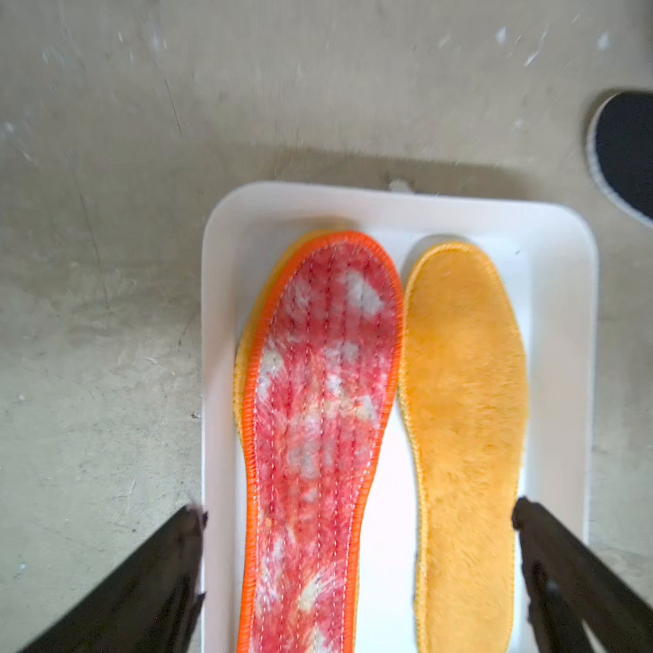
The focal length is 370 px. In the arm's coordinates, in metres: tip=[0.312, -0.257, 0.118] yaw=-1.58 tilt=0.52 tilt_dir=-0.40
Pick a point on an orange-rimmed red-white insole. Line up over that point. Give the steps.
Orange-rimmed red-white insole: pixel (321, 394)
Where the gripper would land: (330, 432)
Error right in the image ≈ -0.004 m
Error up in the image ≈ 0.017 m
Image right, in the arm's axes = (cos(yaw), sin(yaw)) = (cos(-1.58), sin(-1.58)) = (-0.009, -1.000)
Image up, in the arm's axes = (-sin(yaw), cos(yaw)) = (1.000, -0.009)
Move = error right · image right + error up · image up = -0.004 · (-0.009, -1.000) + 0.017 · (1.000, -0.009) = (0.017, 0.004) m
New position = tip + move = (0.312, -0.257) + (0.017, 0.004) = (0.329, -0.253) m
Distance to move = √(0.017² + 0.004²) = 0.017 m
Lined up before moving (within 0.02 m)? 0.017 < 0.02, so yes
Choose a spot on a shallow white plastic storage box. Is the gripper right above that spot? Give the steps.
Shallow white plastic storage box: pixel (562, 243)
Where the gripper would land: (330, 432)
Error right in the image ≈ 0.122 m
Error up in the image ≈ 0.088 m
Image right, in the arm's axes = (cos(yaw), sin(yaw)) = (cos(-1.58), sin(-1.58)) = (-0.009, -1.000)
Image up, in the arm's axes = (-sin(yaw), cos(yaw)) = (1.000, -0.009)
Move = error right · image right + error up · image up = 0.122 · (-0.009, -1.000) + 0.088 · (1.000, -0.009) = (0.087, -0.123) m
New position = tip + move = (0.312, -0.257) + (0.087, -0.123) = (0.399, -0.380) m
Distance to move = √(0.087² + (-0.123)²) = 0.151 m
Lined up (within 0.02 m)? 0.151 ≥ 0.02, so no
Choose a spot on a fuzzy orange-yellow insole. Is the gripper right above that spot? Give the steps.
Fuzzy orange-yellow insole: pixel (463, 394)
Where the gripper would land: (330, 432)
Error right in the image ≈ 0.075 m
Error up in the image ≈ 0.012 m
Image right, in the arm's axes = (cos(yaw), sin(yaw)) = (cos(-1.58), sin(-1.58)) = (-0.009, -1.000)
Image up, in the arm's axes = (-sin(yaw), cos(yaw)) = (1.000, -0.009)
Move = error right · image right + error up · image up = 0.075 · (-0.009, -1.000) + 0.012 · (1.000, -0.009) = (0.011, -0.075) m
New position = tip + move = (0.312, -0.257) + (0.011, -0.075) = (0.323, -0.332) m
Distance to move = √(0.011² + (-0.075)²) = 0.076 m
Lined up (within 0.02 m)? 0.076 ≥ 0.02, so no
